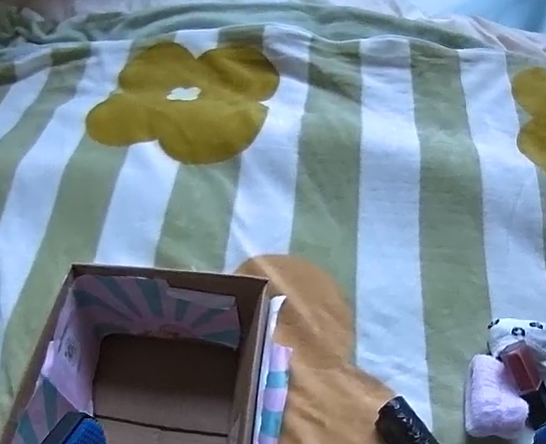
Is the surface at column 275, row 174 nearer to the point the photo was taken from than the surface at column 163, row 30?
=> yes
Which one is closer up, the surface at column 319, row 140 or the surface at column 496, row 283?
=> surface at column 496, row 283
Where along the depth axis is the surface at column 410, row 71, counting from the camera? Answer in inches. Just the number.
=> 27.1
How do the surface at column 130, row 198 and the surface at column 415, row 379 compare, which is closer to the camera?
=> surface at column 415, row 379
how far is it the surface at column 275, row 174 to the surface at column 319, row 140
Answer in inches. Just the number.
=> 2.8
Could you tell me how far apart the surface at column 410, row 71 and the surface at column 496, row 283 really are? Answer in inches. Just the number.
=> 13.8
